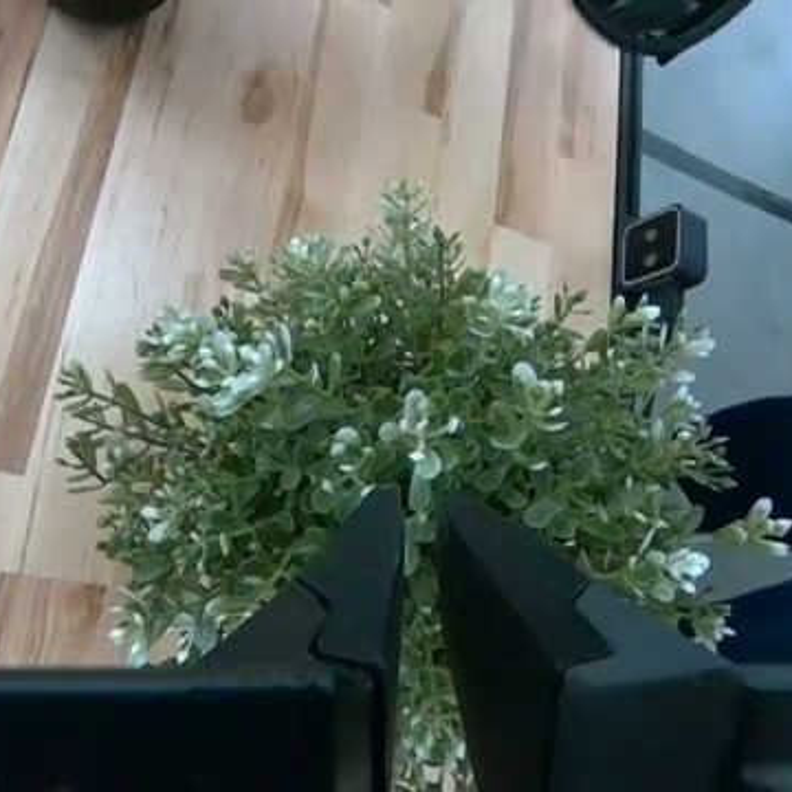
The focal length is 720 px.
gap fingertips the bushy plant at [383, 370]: 83 mm
